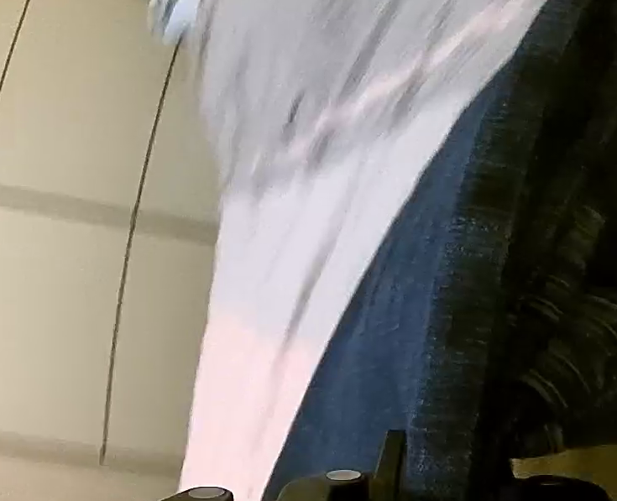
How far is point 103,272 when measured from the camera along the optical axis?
2031 mm

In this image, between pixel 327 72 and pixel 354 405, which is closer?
pixel 354 405

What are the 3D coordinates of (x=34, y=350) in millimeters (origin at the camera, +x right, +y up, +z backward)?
(-937, -310, -1943)

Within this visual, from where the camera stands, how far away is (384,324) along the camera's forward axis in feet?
0.507

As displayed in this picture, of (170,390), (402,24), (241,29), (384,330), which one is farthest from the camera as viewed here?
(170,390)

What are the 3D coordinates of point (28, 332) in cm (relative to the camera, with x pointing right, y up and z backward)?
(-95.8, -25.2, -194.0)

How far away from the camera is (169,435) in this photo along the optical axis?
80.84 inches

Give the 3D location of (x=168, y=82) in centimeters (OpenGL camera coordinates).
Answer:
(-50.9, 58.6, -210.9)

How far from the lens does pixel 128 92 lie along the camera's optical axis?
2.072 m

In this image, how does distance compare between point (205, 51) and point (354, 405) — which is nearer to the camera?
point (354, 405)

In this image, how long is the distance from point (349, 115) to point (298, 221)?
0.539 feet

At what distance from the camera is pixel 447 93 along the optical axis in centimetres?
46.0

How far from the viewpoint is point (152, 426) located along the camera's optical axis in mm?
2042

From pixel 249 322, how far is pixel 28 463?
1.454 meters

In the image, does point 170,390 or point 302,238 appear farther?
point 170,390

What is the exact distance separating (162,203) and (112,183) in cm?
18.9

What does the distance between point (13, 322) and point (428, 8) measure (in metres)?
1.844

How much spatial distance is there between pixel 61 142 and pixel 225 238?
43.62 inches

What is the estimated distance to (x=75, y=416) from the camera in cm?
196.7

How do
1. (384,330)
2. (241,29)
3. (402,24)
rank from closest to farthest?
(384,330), (402,24), (241,29)

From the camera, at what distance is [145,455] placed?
6.649 ft

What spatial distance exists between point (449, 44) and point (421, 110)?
2.36 inches

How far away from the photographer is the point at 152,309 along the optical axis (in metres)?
2.071
